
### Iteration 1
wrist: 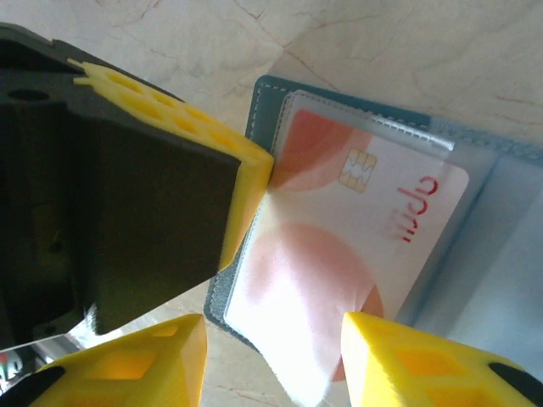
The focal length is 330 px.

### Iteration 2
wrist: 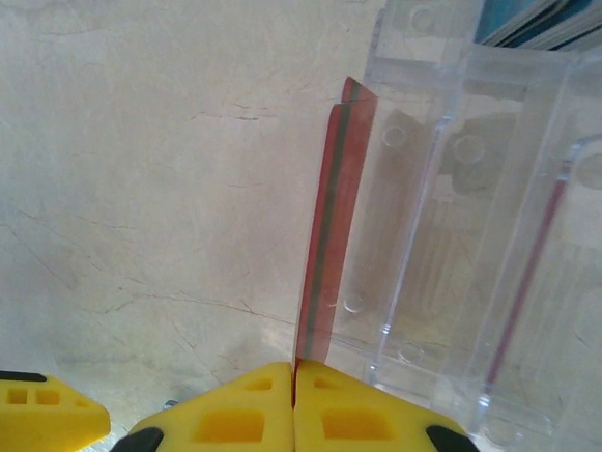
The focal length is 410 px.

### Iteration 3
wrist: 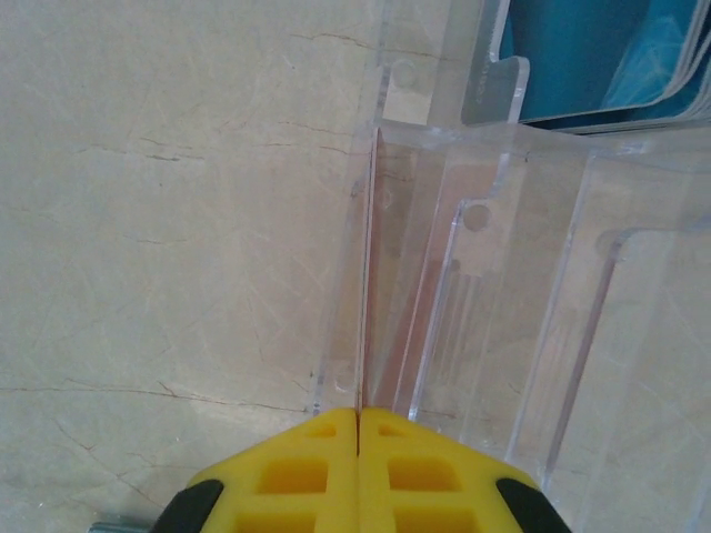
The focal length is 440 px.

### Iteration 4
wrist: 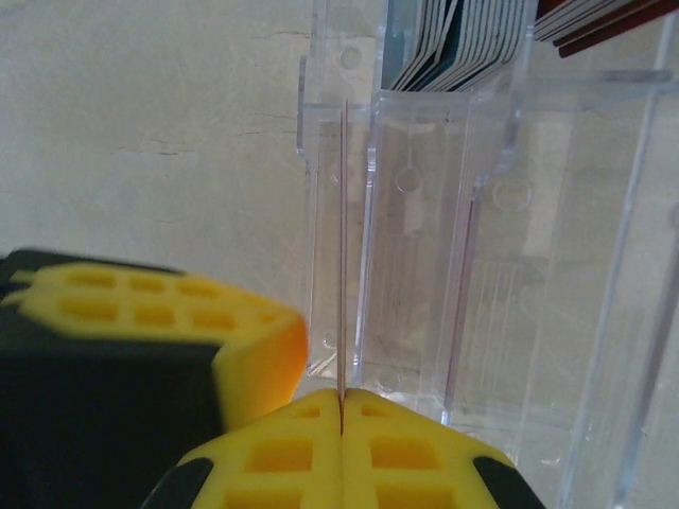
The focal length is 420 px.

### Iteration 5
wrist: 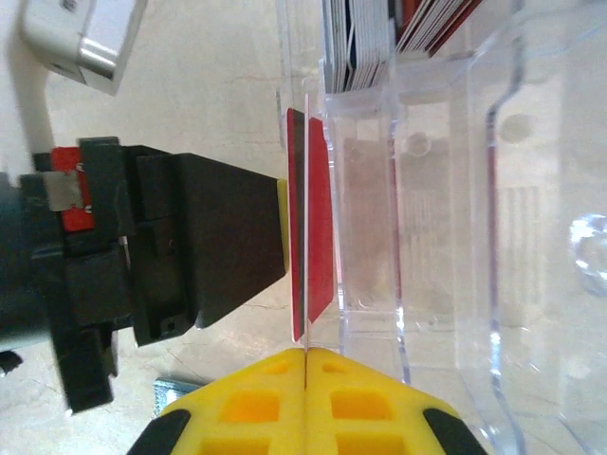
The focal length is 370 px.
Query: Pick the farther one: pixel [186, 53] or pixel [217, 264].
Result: Pixel [186, 53] is deeper.
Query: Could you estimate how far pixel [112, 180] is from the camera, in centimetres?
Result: Looks like 8.8 centimeters.
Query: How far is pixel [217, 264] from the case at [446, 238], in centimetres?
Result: It comes to 10.4 centimeters.
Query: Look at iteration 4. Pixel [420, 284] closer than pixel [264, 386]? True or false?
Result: False
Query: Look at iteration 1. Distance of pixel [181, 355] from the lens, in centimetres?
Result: 7.1 centimeters from the camera.
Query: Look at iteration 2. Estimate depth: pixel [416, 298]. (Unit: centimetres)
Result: 14.5 centimeters or so.
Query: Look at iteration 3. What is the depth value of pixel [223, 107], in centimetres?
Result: Around 13.3 centimeters.
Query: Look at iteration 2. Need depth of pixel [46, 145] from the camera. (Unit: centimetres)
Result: It's 20.8 centimeters away.
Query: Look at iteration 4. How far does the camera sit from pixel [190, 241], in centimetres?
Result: That's 16.8 centimeters.
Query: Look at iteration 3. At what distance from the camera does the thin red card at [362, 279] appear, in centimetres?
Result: The depth is 14.1 centimeters.
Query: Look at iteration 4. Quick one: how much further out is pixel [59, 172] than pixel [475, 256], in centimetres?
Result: About 4.1 centimeters further away.
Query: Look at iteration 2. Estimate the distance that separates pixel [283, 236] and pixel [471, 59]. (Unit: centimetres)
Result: Just about 8.9 centimeters.
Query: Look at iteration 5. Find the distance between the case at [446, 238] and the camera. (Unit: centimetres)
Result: Roughly 16.8 centimeters from the viewpoint.
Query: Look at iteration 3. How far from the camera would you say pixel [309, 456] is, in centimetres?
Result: Estimated at 7.0 centimeters.
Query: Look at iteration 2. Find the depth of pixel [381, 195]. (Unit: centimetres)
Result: About 14.5 centimeters.
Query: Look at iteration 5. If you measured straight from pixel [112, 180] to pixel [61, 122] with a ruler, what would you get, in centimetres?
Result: I'd say 18.9 centimeters.
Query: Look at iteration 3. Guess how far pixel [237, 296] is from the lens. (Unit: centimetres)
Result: Roughly 14.4 centimeters from the viewpoint.
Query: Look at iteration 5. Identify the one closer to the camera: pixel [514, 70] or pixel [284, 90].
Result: Pixel [514, 70] is nearer.
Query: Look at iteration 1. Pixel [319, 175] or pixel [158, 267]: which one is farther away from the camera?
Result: That would be pixel [319, 175].
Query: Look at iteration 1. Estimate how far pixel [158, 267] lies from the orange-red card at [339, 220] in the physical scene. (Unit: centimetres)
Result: Looks like 5.5 centimeters.
